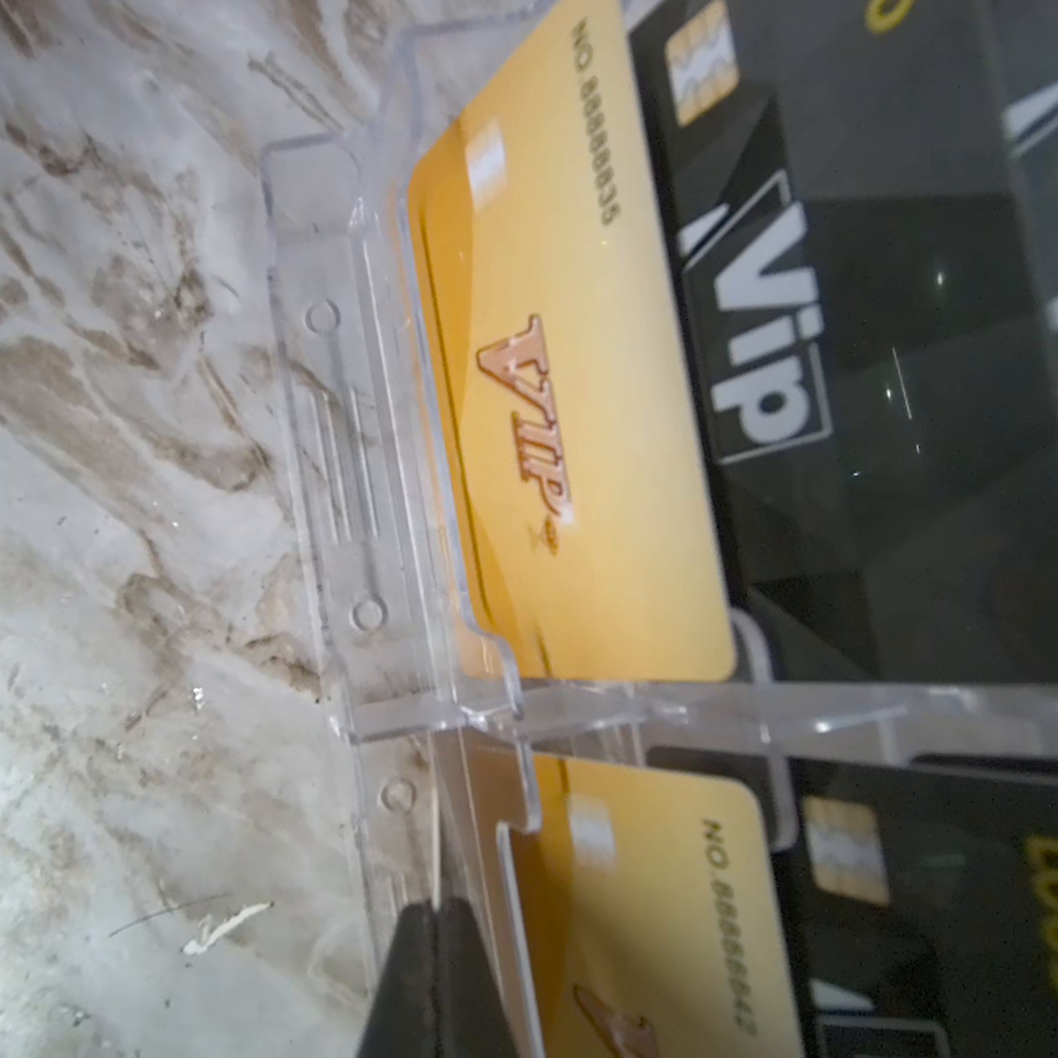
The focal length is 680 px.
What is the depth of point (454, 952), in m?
0.082
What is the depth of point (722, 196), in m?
0.086
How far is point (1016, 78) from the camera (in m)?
0.069
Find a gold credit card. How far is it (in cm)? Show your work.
Position in the image: (595, 581)
Edge pixels: (507, 60), (612, 680)
Span in pixels = √((612 − 507)² + (680 − 60)²) = 629 px
True span ≈ 8.7 cm
Distance from the camera = focal length × true span ÷ span in pixels = 680 × 8.7 ÷ 629 = 9.4 cm
